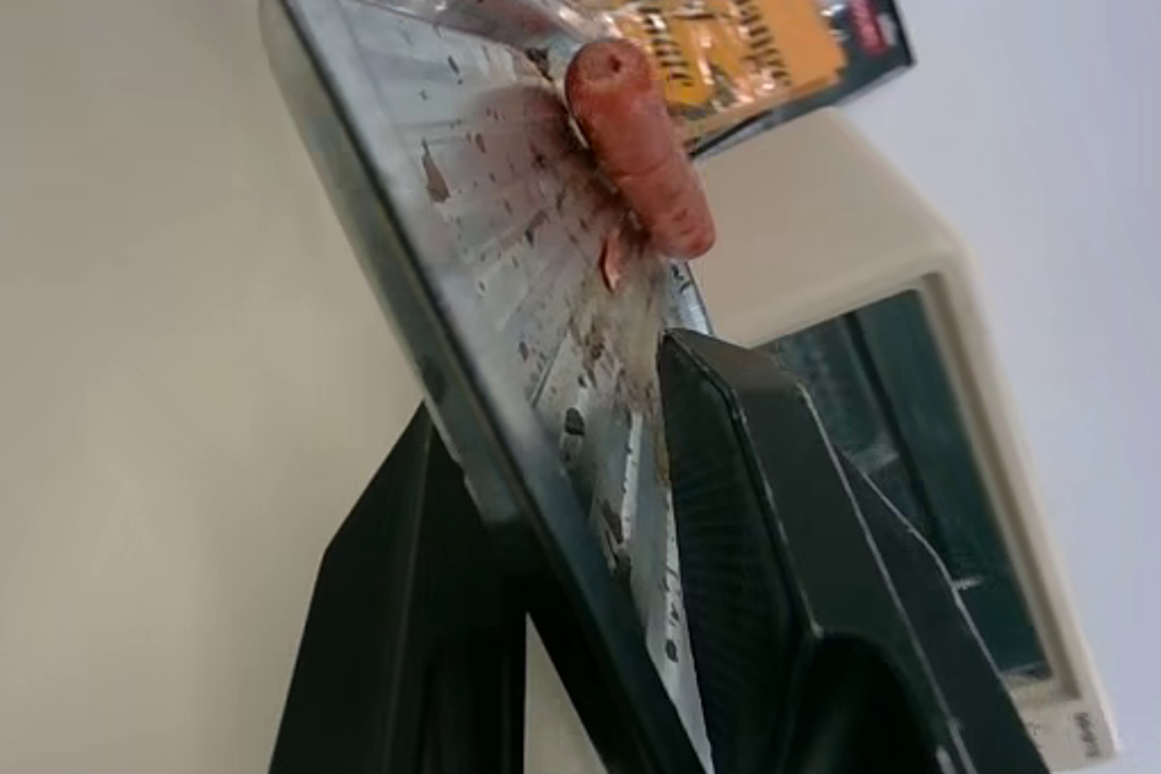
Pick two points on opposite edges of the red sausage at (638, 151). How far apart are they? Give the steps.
True size ≈ 1.3 cm
Edges: (601, 168), (675, 136)
Size in the image = √((675 − 601)² + (168 − 136)²) = 81 px
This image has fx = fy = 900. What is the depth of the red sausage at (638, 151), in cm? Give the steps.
Depth = focal length × true size ÷ size in the image = 900 × 1.3 ÷ 81 = 14.4 cm
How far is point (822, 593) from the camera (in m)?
0.059
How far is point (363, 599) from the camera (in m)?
0.064
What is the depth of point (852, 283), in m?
0.344
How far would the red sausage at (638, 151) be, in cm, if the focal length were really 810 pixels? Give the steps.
Depth = focal length × true size ÷ size in the image = 810 × 1.3 ÷ 81 = 13.0 cm
